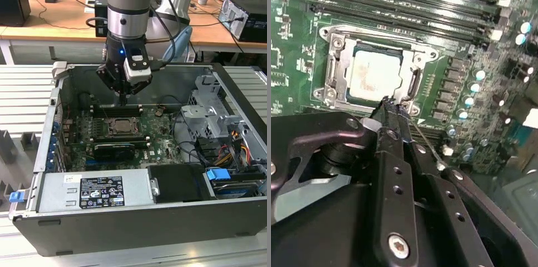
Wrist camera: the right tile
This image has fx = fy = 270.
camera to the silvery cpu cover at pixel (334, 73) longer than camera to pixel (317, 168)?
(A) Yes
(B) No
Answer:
A
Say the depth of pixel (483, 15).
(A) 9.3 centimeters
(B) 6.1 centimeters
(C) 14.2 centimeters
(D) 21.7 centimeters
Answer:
D
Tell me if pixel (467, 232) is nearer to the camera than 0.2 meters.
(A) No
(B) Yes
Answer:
B
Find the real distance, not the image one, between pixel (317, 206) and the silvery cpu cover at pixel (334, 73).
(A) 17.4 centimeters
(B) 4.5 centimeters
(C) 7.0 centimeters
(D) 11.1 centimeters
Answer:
A
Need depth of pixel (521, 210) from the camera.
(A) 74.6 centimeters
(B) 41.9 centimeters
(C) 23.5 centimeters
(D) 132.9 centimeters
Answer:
C
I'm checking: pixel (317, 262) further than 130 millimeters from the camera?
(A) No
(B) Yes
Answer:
A
